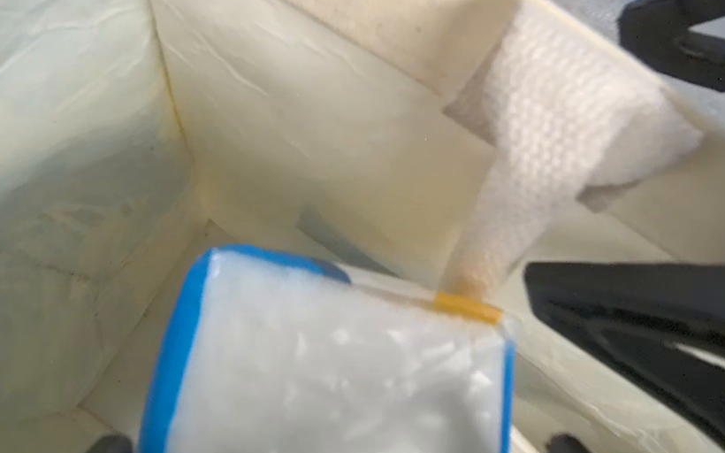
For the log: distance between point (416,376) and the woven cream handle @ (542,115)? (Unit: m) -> 0.048
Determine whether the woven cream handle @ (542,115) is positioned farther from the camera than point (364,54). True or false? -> false
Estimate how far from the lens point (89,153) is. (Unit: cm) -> 17.4
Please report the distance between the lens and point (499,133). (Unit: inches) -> 4.3
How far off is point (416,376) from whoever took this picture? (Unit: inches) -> 4.2
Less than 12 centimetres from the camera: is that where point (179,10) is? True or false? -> false
